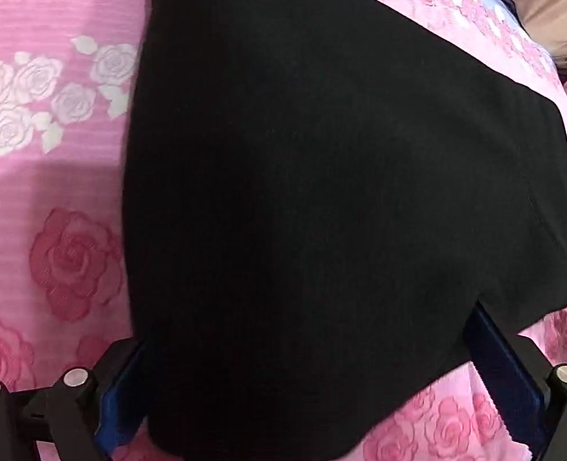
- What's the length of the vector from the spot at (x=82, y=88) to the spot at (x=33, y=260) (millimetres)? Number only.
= 74
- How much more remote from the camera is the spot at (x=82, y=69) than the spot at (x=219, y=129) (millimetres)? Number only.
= 23
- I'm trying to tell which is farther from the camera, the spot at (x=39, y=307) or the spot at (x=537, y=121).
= spot at (x=537, y=121)
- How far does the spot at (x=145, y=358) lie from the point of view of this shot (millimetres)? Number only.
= 89
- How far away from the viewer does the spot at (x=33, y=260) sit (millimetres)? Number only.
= 95
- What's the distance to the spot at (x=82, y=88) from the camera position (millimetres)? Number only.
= 121
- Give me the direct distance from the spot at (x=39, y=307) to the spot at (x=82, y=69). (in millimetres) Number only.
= 100
